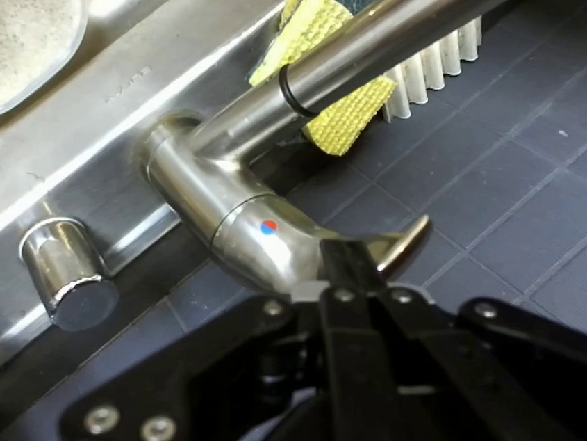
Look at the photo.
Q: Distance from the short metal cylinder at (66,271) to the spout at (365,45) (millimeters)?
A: That's roughly 208 millimeters.
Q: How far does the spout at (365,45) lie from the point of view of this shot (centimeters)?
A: Approximately 22 centimeters.
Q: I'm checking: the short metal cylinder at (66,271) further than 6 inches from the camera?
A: Yes.
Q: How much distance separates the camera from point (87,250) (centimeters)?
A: The depth is 31 centimeters.
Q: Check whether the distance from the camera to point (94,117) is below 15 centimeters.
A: No.
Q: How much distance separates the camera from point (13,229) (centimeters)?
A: Roughly 31 centimeters from the viewpoint.
